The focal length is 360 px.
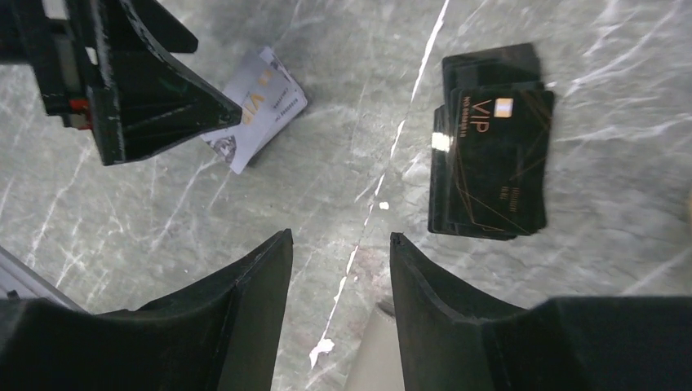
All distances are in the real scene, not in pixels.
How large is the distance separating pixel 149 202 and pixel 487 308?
359 mm

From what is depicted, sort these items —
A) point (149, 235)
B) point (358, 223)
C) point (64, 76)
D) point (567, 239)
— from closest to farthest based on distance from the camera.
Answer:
point (64, 76) → point (567, 239) → point (358, 223) → point (149, 235)

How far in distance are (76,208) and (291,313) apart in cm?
28.8

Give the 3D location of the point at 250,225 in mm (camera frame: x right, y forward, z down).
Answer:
(-87, 304, 27)

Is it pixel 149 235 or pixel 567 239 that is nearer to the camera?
pixel 567 239

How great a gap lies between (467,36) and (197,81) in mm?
168

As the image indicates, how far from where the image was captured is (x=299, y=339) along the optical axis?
0.296 metres

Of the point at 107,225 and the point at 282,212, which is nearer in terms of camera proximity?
the point at 282,212

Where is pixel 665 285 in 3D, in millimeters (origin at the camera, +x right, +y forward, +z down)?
(179, 200, 52)

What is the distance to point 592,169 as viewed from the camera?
0.208 m

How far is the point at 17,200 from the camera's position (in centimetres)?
43.4

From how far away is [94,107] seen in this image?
161 mm

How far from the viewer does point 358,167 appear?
263 millimetres

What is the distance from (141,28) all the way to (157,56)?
0.017 m

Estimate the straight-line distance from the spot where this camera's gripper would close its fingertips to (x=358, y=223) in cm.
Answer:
11.9

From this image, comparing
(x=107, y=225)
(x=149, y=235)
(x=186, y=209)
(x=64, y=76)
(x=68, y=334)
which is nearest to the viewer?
(x=68, y=334)

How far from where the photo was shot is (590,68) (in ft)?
0.670

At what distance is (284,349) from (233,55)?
253mm

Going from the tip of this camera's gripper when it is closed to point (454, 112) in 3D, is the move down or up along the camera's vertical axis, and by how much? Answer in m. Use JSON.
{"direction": "up", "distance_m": 0.071}

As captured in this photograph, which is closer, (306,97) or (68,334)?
(68,334)

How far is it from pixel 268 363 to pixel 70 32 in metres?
0.179

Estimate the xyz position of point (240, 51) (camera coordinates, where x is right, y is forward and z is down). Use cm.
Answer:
(-9.3, 29.2, -11.8)

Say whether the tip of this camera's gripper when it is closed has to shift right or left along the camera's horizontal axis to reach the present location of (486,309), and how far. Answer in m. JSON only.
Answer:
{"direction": "right", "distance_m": 0.032}

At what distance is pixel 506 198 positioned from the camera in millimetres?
219

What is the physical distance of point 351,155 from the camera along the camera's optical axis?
0.264 metres

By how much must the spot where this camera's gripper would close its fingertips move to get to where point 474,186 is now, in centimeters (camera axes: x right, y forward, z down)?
(8.3, 7.6, -2.3)

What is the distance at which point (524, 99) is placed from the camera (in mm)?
210
